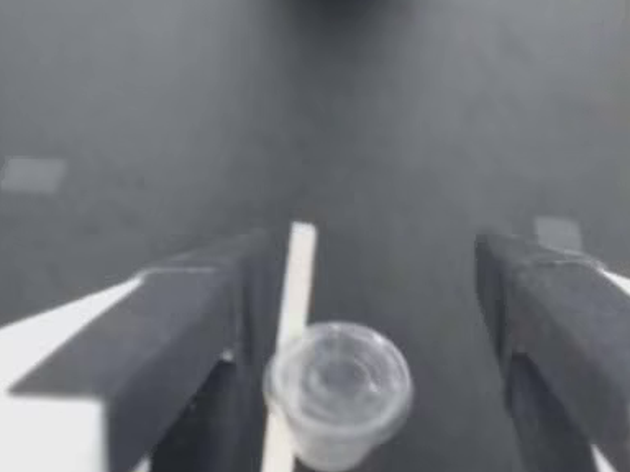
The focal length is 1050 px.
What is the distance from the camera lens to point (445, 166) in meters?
0.448

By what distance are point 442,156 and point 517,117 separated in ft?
0.161

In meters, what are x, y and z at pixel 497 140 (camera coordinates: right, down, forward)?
(0.082, -0.043, 0.463)

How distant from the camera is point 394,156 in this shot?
17.70 inches

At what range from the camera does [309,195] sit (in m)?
0.428

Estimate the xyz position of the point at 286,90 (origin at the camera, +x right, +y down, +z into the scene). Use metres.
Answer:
(-0.013, -0.066, 0.474)

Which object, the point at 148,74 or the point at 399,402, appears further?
the point at 148,74

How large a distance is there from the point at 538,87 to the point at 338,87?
97 mm

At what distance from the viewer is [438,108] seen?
475 mm

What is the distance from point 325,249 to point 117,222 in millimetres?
81

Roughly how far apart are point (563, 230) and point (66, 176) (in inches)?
7.95

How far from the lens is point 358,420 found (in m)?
0.315

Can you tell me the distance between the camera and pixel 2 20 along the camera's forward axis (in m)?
0.492

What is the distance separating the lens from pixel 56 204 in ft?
1.357

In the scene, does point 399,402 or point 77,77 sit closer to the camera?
point 399,402

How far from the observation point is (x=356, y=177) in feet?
1.437

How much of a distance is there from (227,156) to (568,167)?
14.8cm

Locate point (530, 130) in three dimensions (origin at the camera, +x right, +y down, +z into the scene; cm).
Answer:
(9.8, -4.8, 47.0)

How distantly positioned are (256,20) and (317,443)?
255mm

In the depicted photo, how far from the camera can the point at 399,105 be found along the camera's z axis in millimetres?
474

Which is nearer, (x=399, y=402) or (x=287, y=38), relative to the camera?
(x=399, y=402)
